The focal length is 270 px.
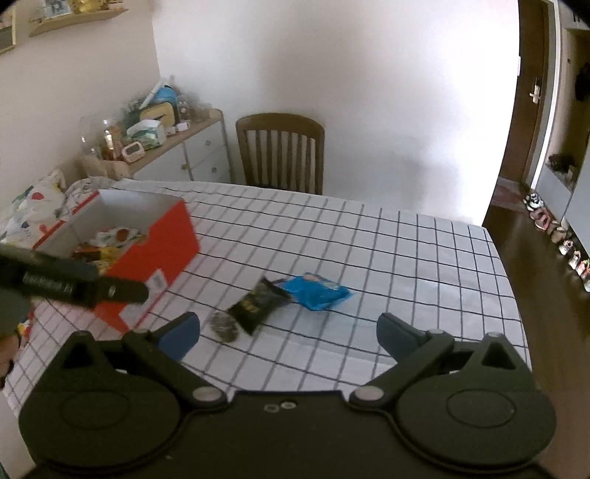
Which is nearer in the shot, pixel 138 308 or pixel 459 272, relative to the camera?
pixel 138 308

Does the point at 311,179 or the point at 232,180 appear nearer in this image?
the point at 311,179

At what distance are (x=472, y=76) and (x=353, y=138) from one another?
1.906 ft

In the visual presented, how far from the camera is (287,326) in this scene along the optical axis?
0.344 meters

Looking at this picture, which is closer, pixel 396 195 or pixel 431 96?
pixel 431 96

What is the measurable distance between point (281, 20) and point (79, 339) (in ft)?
3.874

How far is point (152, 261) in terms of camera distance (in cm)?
36.0

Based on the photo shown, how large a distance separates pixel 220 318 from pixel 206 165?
965 millimetres

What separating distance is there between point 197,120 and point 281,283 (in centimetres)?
105.8

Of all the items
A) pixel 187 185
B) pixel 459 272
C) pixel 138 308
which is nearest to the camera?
pixel 138 308

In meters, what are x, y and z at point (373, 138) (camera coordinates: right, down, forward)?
(0.343, -0.463, 1.022)

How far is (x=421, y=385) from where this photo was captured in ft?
0.182

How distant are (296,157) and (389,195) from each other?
0.450 meters

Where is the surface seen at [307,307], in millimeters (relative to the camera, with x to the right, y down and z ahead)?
(24, 75, 359)

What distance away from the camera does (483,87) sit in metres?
0.701

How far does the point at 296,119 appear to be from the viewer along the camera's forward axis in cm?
101.5

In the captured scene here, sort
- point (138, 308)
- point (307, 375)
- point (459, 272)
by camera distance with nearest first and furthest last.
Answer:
1. point (307, 375)
2. point (138, 308)
3. point (459, 272)

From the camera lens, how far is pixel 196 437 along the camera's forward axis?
1.65 inches

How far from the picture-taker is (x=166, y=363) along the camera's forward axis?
0.221 ft

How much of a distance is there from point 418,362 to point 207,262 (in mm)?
415

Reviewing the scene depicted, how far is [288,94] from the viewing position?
1007 mm

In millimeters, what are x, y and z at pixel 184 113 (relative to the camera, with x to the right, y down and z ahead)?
(-477, -627, 1074)

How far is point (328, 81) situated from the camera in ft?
3.032
